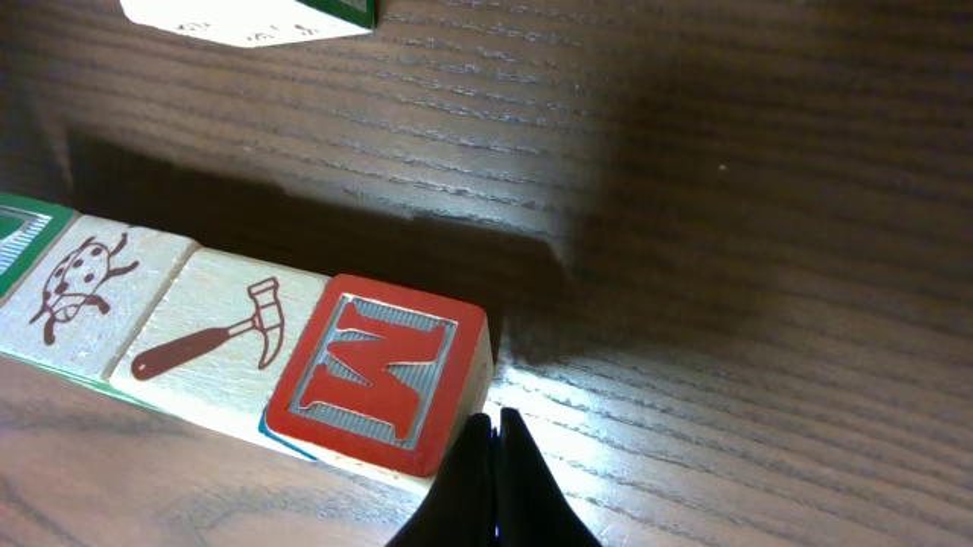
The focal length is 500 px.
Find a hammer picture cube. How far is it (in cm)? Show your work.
Pixel: (201, 366)
Edges: (201, 425), (240, 258)
Size in pixels = sqrt((240 - 201)^2 + (425 - 258)^2) = 171 px
Actual size ≈ 3.3 cm
Distance = focal length * actual size / size in pixels = 500 * 3.3 / 171 = 9.6 cm
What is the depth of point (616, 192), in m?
0.094
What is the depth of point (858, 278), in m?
0.088
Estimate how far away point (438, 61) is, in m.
0.096
